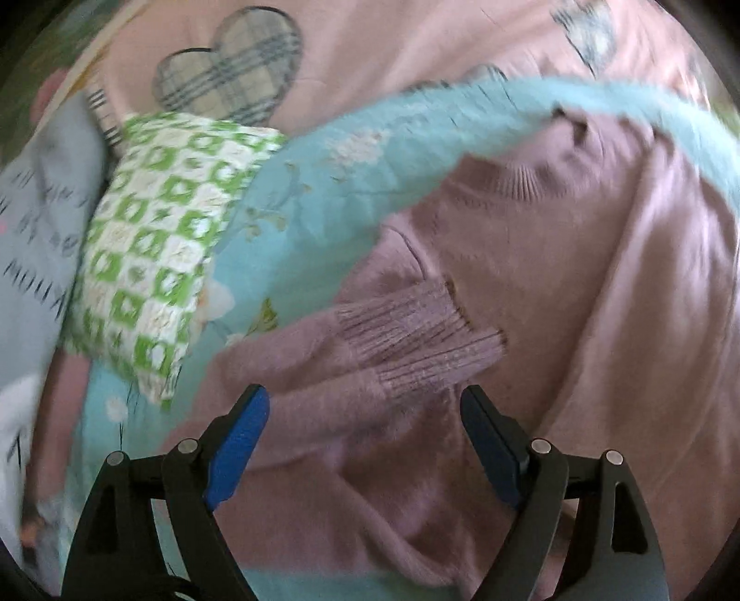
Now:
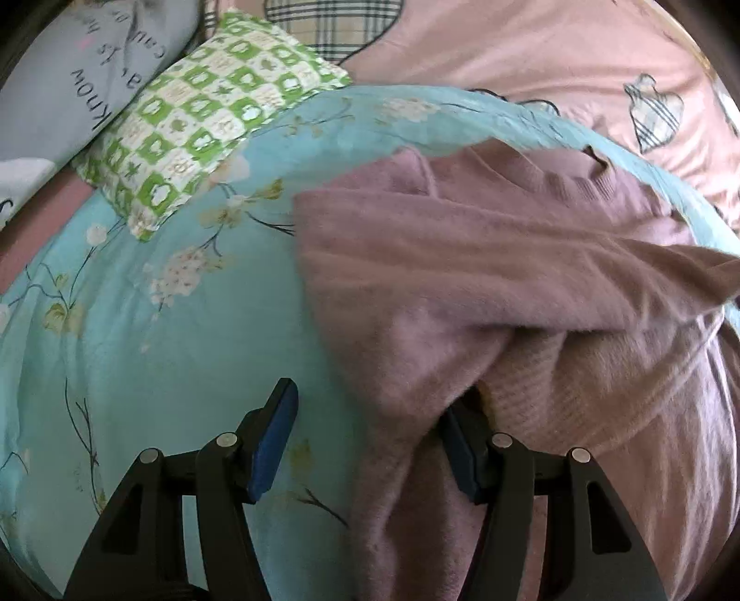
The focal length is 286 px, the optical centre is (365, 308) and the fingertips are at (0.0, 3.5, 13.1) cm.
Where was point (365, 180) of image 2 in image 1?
[351, 290]
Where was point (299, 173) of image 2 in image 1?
[282, 283]
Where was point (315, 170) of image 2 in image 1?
[297, 272]
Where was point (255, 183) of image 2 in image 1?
[244, 312]
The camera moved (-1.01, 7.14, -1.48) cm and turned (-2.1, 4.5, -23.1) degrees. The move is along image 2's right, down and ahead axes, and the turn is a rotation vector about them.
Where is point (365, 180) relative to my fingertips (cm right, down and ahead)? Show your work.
In image 1: (351, 290)
Lens distortion: too large to triangulate
Estimated depth ≈ 19.2 cm
Right of the camera ≈ 0.0 cm
Down from the camera ≈ -9.3 cm
Offset = (right, down, depth) - fingertips = (0.0, -9.3, 19.2) - (0.0, 3.5, 13.1) = (0.0, -12.8, 6.1) cm
If I closed now, would that point be between the fingertips? no
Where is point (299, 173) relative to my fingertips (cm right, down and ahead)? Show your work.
In image 1: (282, 283)
Lens distortion: too large to triangulate
Estimated depth ≈ 24.6 cm
Right of the camera ≈ -6.3 cm
Down from the camera ≈ -12.9 cm
Offset = (right, down, depth) - fingertips = (-6.3, -12.9, 24.6) - (0.0, 3.5, 13.1) = (-6.3, -16.4, 11.5) cm
If I closed now, would that point be between the fingertips? no
